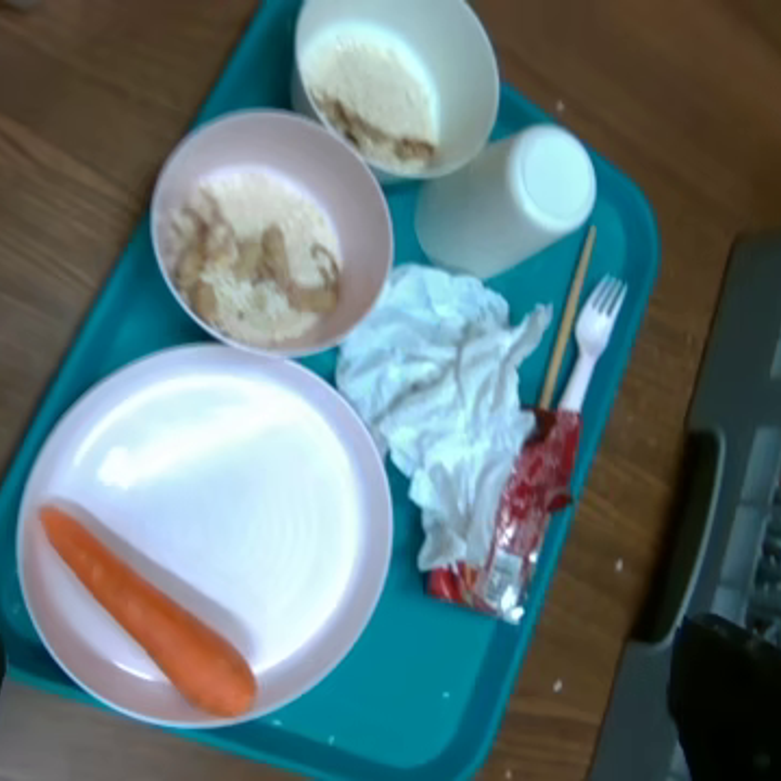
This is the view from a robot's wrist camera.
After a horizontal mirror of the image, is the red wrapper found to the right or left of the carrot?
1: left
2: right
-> 1: left
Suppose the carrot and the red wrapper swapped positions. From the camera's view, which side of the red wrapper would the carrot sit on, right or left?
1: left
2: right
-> 2: right
